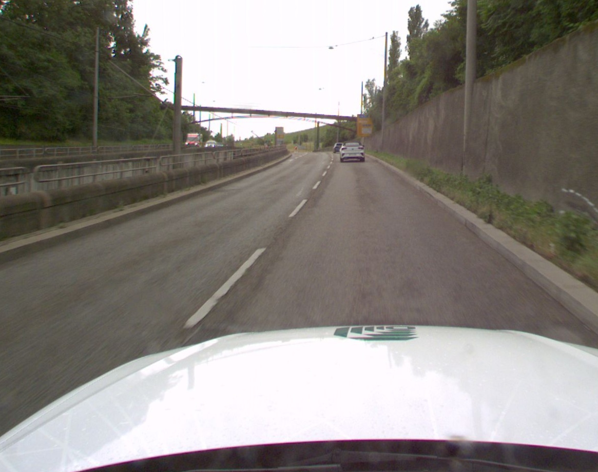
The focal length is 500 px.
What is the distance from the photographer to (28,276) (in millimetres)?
6683

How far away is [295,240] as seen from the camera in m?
8.02

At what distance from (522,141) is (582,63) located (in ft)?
9.31

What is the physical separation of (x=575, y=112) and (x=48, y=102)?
4284 centimetres

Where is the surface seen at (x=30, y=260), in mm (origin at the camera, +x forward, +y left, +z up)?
(7435, 3522, -248)

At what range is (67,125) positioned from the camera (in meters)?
45.9

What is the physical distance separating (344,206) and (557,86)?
5490mm

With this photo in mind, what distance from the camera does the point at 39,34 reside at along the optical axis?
134ft

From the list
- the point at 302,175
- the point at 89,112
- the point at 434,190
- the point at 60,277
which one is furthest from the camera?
the point at 89,112

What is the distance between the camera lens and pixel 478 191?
10.8 m

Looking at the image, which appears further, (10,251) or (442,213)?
(442,213)

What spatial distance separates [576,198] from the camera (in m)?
7.25

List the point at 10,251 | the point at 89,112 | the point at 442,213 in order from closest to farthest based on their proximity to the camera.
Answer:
the point at 10,251
the point at 442,213
the point at 89,112

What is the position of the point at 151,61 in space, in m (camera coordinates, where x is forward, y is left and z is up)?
(78.78, 22.86, 27.16)

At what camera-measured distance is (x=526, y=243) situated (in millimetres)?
6302

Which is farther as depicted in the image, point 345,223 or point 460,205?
point 460,205

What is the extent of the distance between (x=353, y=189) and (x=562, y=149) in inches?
338

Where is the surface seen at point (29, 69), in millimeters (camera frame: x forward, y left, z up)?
(39001, 20028, 12547)

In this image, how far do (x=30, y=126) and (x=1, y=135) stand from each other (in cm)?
262

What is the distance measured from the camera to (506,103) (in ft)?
36.1

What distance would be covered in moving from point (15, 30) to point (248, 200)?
35.1 m

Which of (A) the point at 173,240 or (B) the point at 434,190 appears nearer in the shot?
(A) the point at 173,240

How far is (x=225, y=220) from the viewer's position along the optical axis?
10.4 metres
